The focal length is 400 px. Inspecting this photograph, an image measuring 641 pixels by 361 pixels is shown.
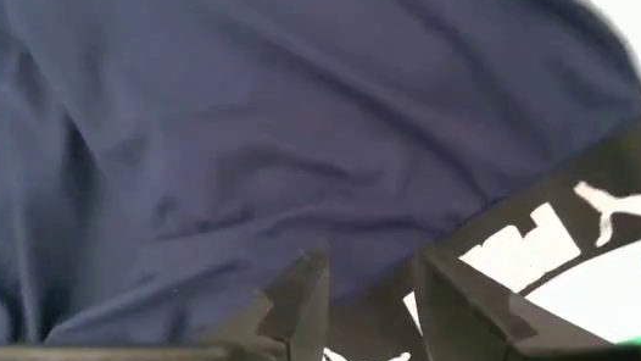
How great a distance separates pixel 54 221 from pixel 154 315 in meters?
0.067

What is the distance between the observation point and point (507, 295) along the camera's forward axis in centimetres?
7.1

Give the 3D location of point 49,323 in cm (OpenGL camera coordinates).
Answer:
(-13.3, -7.0, -19.5)

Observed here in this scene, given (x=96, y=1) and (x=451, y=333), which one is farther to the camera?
(x=96, y=1)

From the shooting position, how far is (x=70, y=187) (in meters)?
0.195

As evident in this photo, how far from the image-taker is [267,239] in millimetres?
195

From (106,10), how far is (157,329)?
0.152 m

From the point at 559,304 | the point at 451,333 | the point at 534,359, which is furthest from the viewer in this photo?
the point at 559,304

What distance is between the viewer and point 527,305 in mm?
67

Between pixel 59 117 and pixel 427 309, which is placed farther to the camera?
pixel 59 117

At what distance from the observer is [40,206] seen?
193 mm

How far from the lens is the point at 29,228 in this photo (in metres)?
0.193

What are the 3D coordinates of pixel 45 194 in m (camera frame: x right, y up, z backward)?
(-0.131, -0.007, -0.192)

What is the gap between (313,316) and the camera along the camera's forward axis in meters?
0.073

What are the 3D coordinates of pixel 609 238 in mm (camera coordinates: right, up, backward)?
(133, -26, -176)

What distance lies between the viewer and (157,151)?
18.5 centimetres

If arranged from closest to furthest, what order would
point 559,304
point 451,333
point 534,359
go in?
point 534,359, point 451,333, point 559,304

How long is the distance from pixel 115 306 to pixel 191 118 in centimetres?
9.4

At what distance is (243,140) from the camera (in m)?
0.187

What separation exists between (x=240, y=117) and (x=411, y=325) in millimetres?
124

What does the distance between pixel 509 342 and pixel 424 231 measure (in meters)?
0.138

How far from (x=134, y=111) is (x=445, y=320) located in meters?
0.164

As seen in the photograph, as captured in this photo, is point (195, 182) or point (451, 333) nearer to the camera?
point (451, 333)
